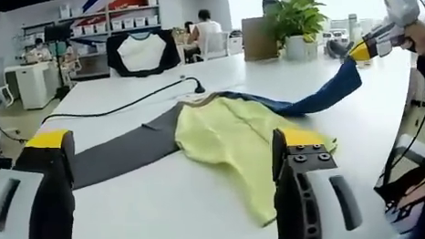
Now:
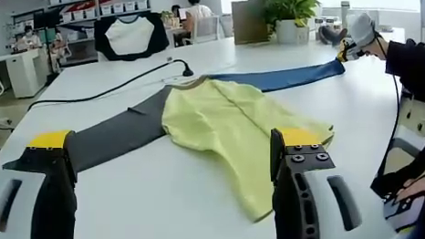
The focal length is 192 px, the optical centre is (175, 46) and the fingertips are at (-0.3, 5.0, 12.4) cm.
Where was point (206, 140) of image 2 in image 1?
[218, 154]
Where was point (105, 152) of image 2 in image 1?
[119, 166]
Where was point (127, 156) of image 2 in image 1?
[140, 170]
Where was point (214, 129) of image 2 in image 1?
[225, 143]
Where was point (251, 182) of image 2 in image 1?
[260, 191]
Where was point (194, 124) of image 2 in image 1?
[206, 139]
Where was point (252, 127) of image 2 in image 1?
[261, 142]
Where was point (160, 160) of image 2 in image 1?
[173, 173]
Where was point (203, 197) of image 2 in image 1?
[215, 206]
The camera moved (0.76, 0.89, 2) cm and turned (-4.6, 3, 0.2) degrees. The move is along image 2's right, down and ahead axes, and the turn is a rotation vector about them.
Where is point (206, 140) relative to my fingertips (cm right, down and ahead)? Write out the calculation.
Same point in image 1: (218, 154)
Lens distortion: too large to triangulate
Depth by eye ≈ 27.1 cm
Right of the camera ≈ 4.9 cm
Down from the camera ≈ 14.5 cm
From the fingertips = (right, down, depth) - fingertips = (4.9, 14.5, 27.1) - (-0.3, 5.0, 12.4) = (5.2, 9.5, 14.7) cm
Would closing now pinch that exact spot? no
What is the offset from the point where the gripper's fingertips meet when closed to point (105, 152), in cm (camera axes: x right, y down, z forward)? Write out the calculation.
Same point in image 1: (119, 166)
Lens distortion: too large to triangulate
Depth by eye ≈ 26.7 cm
Right of the camera ≈ -11.6 cm
Down from the camera ≈ 17.5 cm
From the fingertips = (right, down, depth) - fingertips = (-11.6, 17.5, 26.7) - (-0.3, 5.0, 12.4) = (-11.3, 12.5, 14.3) cm
Would closing now pinch that exact spot? no
